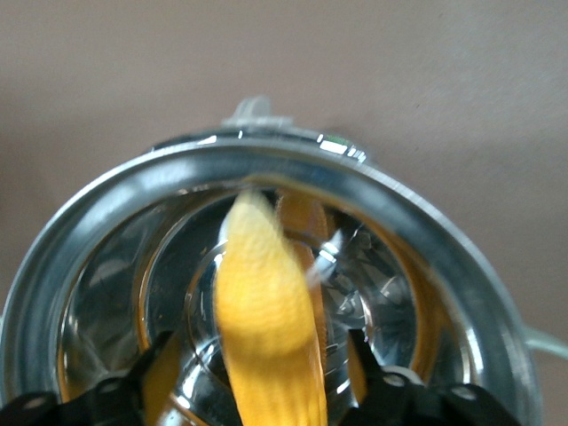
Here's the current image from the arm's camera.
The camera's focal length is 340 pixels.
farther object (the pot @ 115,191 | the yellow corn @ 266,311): The yellow corn.
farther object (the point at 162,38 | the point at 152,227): The point at 162,38.
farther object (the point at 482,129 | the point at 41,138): The point at 41,138.
